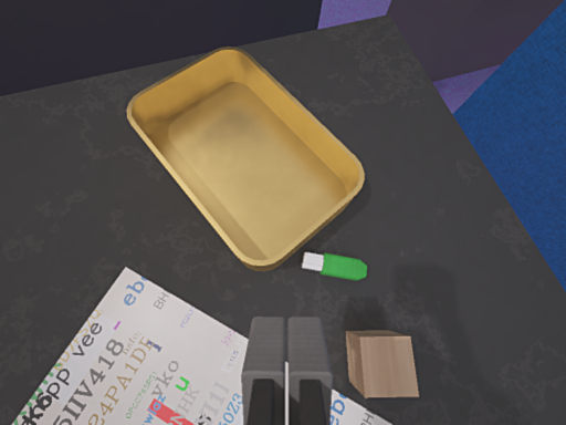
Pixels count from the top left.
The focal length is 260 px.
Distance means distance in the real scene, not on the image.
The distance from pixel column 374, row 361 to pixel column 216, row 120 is 23.4cm.
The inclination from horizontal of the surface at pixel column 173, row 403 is 0 degrees.
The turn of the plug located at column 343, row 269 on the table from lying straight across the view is 10 degrees.
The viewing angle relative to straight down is 18 degrees.
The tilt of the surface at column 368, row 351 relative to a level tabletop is 0 degrees.
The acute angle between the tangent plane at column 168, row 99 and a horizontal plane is 90 degrees.
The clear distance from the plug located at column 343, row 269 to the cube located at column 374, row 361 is 3.7cm.
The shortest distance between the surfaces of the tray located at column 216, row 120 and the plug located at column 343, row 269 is 0.6cm.
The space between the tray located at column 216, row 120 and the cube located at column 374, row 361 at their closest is 7.0cm.
